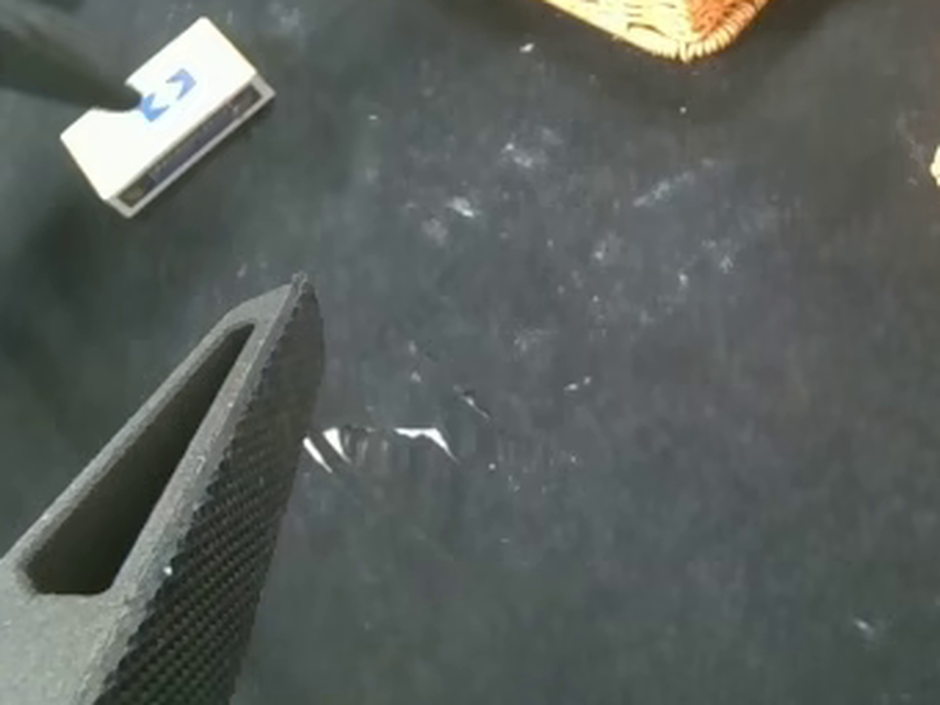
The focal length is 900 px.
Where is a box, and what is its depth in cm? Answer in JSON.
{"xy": [170, 114], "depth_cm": 44.7}
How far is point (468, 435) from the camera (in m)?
0.35
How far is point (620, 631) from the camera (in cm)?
30.0
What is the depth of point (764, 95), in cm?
37.6
